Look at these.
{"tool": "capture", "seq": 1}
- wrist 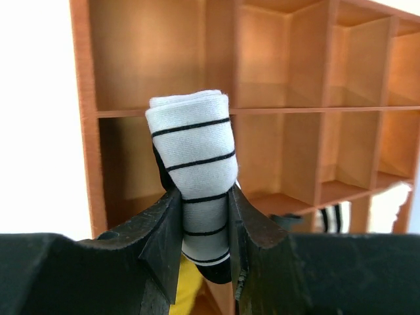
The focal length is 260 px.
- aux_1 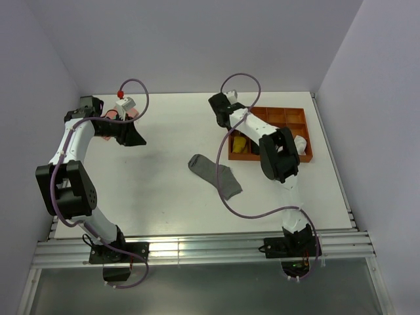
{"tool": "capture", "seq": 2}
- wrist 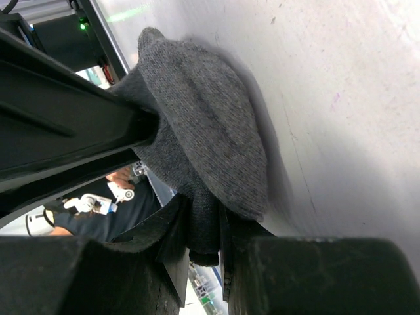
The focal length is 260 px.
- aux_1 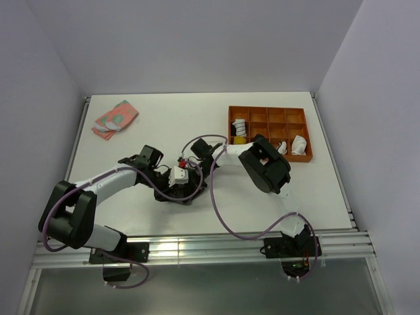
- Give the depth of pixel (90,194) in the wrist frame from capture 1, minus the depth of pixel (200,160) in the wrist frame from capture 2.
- 39 mm
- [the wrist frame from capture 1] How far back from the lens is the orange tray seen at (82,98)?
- approximately 123 mm
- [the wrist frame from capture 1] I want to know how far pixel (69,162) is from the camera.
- approximately 166 mm
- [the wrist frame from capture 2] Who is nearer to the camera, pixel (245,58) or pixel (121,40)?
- pixel (245,58)
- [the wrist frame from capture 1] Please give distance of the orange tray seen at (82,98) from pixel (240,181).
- approximately 150 mm
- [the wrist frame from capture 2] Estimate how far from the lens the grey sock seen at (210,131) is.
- approximately 89 mm
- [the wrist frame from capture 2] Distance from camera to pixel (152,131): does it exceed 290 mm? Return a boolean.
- false
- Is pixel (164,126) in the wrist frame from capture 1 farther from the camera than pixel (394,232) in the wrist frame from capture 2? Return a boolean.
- true
